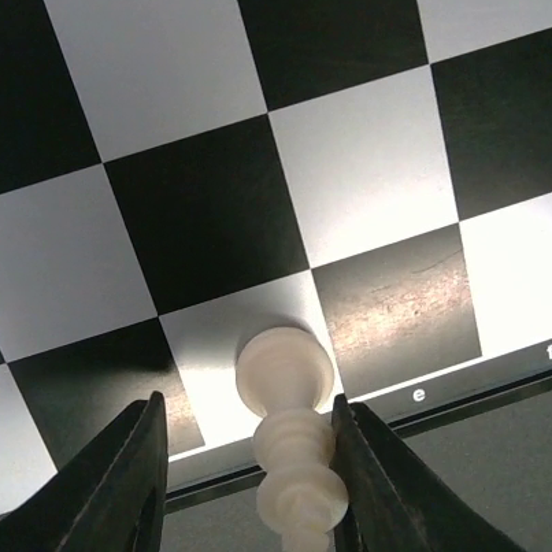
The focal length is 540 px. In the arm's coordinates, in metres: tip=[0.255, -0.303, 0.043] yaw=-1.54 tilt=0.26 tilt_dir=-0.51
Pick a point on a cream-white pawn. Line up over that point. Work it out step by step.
Cream-white pawn: pixel (282, 366)
Going straight down, the gripper lands at: (250, 428)
Gap right in the image ≈ 0.007 m
Gap up in the image ≈ 0.008 m
Image right, in the arm's axes = (cos(yaw), sin(yaw)) = (cos(-1.54), sin(-1.54)) = (0.031, -1.000)
Image up, in the arm's axes = (-sin(yaw), cos(yaw)) = (1.000, 0.031)
Move = gap right * image right + gap up * image up = 0.007 * (0.031, -1.000) + 0.008 * (1.000, 0.031) = (0.008, -0.007) m
Goal = tip + move = (0.255, -0.303) + (0.008, -0.007) = (0.263, -0.310) m
Distance to move = sqrt(0.008^2 + (-0.007)^2) = 0.011 m
Lined up to begin with (within 0.02 m)? 0.011 < 0.02, so yes
